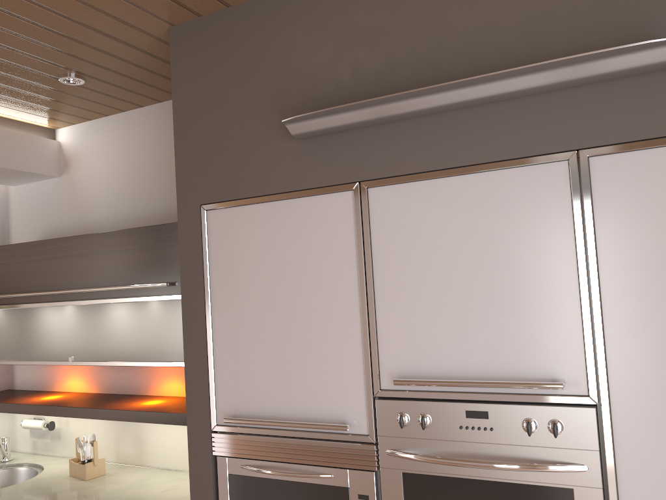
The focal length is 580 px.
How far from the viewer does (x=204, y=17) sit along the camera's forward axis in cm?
199

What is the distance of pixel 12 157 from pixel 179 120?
142 cm

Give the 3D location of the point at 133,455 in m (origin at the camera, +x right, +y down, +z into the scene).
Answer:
(-1.00, 1.03, 2.89)

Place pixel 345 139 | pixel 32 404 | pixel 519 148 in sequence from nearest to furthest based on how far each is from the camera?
1. pixel 519 148
2. pixel 345 139
3. pixel 32 404

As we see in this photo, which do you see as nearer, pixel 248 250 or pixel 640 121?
pixel 640 121

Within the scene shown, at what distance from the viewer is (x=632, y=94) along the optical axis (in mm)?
1390

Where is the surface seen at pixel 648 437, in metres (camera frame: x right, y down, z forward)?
(0.75, 0.44, 1.37)

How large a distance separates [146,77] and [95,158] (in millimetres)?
742

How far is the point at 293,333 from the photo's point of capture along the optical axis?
1808mm

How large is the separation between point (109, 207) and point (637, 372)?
2551 mm

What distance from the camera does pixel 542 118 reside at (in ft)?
4.86

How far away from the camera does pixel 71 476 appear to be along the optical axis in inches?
109

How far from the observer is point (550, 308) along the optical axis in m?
1.47

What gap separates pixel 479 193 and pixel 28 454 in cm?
297

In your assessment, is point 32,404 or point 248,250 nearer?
point 248,250

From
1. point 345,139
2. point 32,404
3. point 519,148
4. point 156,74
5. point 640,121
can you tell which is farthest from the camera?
point 32,404

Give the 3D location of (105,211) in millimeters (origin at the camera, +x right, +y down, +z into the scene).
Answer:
(-1194, -203, 3022)

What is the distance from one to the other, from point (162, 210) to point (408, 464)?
1.80m

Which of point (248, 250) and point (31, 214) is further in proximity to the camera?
point (31, 214)

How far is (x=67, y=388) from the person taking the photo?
312 cm

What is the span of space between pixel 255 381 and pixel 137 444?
1.36m

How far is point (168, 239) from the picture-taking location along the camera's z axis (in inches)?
95.0

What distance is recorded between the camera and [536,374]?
4.86 feet
